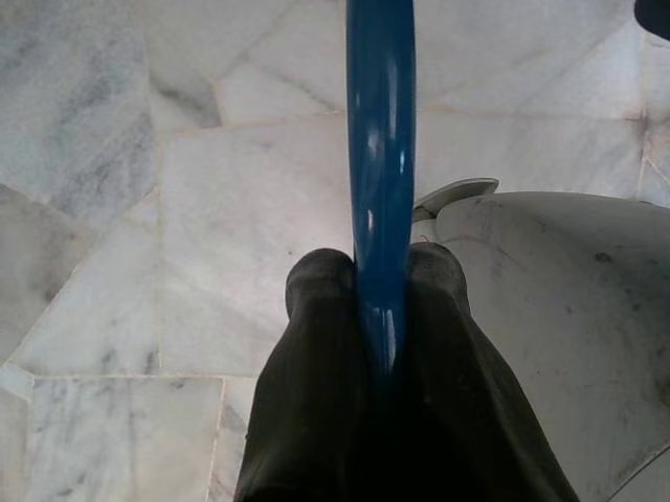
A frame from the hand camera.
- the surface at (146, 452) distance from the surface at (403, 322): 80 centimeters
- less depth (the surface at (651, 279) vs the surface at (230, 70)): The surface at (651, 279)
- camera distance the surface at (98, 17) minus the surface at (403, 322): 51 centimeters
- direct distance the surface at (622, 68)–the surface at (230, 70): 53 centimeters
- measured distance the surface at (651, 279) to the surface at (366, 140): 9 centimeters
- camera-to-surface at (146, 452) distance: 72 centimeters
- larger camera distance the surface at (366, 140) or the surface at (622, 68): The surface at (622, 68)
